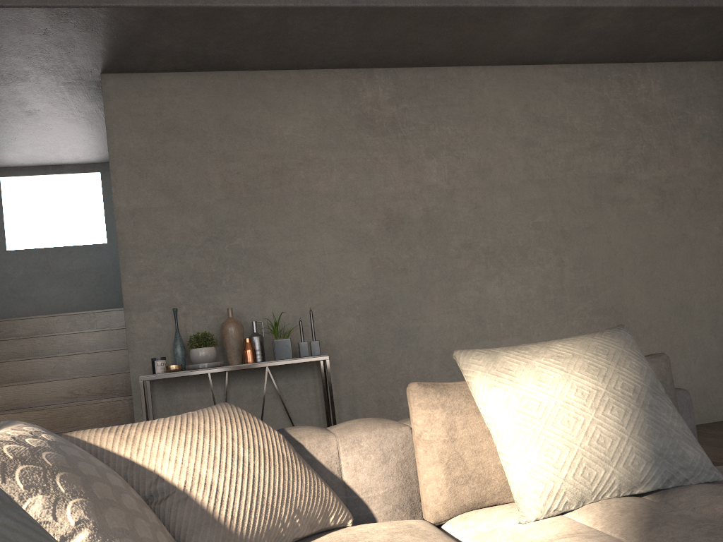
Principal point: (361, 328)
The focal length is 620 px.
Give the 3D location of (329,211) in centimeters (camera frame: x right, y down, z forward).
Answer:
(-22, -78, 418)

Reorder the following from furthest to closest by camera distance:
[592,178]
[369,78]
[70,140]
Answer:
[70,140]
[592,178]
[369,78]

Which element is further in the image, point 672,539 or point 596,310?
point 596,310

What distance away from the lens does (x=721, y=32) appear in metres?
4.38

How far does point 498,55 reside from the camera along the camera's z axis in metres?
4.34

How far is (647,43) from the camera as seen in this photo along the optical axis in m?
4.42

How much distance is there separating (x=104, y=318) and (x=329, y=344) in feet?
7.17

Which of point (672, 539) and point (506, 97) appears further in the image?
point (506, 97)

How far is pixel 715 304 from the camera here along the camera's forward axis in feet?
15.4

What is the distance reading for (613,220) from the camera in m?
4.59

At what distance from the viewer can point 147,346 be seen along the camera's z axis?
3.89 metres

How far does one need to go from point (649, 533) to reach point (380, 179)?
3.40m

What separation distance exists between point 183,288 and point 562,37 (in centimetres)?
302

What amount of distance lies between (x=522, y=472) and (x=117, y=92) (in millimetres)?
3658

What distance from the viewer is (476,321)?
432 centimetres

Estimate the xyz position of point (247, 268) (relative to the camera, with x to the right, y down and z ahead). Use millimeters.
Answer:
(-740, -387, 4044)

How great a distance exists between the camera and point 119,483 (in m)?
1.07

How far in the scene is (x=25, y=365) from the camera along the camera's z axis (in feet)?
14.7

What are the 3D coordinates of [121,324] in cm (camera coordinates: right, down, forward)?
(-199, -3, 517)

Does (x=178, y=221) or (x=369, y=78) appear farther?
(x=369, y=78)

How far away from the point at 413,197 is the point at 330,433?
2.90m

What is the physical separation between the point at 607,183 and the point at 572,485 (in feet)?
12.3

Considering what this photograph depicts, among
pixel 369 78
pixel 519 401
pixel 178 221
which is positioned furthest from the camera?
pixel 369 78
